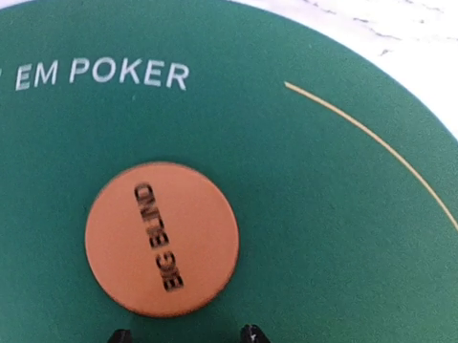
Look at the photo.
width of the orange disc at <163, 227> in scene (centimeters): 5
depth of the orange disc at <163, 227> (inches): 4
